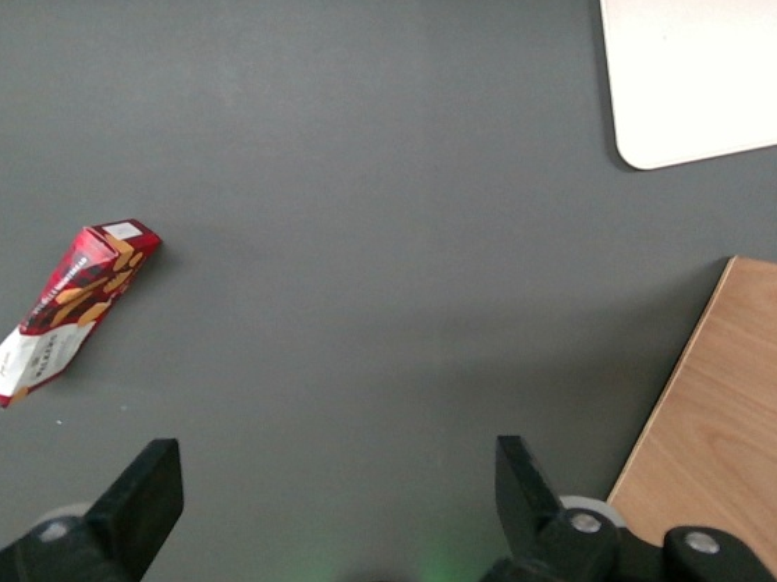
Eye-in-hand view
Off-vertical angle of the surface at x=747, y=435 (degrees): 1°
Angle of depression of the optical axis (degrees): 77°
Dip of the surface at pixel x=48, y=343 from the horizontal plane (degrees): 84°
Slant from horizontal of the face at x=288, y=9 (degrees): 0°
